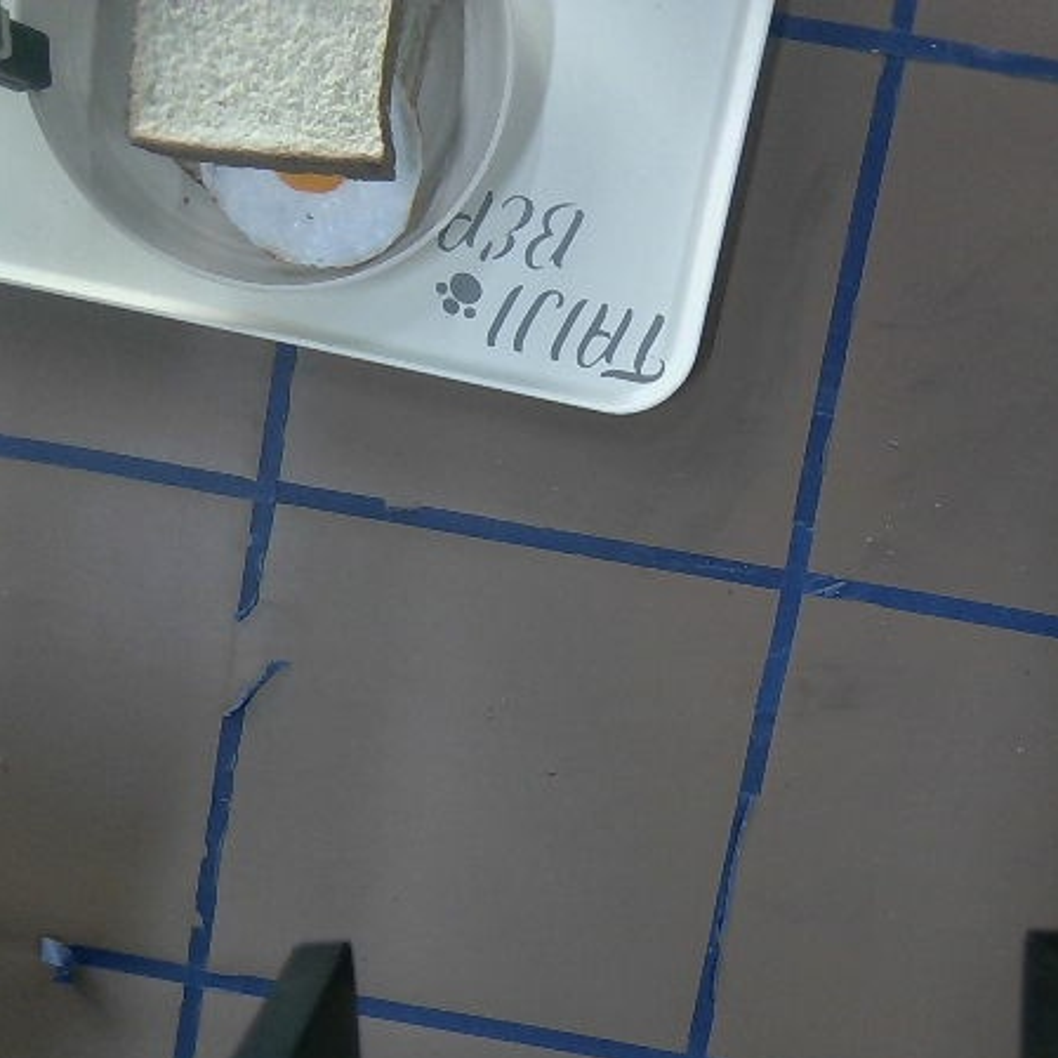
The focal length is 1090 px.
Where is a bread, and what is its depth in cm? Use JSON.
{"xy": [269, 83], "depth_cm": 42.0}
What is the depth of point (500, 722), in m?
0.50
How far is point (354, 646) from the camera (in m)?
0.50
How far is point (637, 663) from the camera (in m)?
0.50
